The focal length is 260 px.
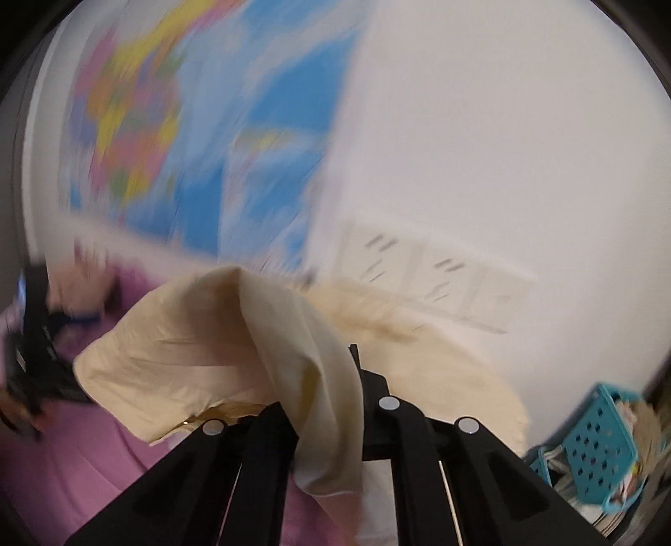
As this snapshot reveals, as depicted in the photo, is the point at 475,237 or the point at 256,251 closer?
the point at 475,237

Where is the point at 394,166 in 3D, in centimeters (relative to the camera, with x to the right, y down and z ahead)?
(6.2, -13.0, 25.2)

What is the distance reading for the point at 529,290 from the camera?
0.279 m

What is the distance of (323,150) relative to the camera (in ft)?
0.840

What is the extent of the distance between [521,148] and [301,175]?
0.262 m

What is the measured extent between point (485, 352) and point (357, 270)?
237 mm

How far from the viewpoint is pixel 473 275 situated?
288 millimetres

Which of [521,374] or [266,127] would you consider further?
[521,374]

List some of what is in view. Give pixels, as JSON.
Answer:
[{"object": "cream garment", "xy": [201, 357]}, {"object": "turquoise basket", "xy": [595, 453]}]

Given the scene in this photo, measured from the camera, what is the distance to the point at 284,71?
0.215 m

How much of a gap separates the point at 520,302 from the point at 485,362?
4.49 inches

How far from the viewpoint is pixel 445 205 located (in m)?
0.259

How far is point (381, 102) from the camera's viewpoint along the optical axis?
0.220 meters

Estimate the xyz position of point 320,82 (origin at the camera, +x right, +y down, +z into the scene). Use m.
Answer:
(-0.017, -0.225, 0.217)

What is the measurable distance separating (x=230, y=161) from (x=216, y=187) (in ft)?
0.142

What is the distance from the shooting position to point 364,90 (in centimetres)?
21.6

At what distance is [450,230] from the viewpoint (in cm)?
27.1

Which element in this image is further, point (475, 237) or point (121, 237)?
point (121, 237)
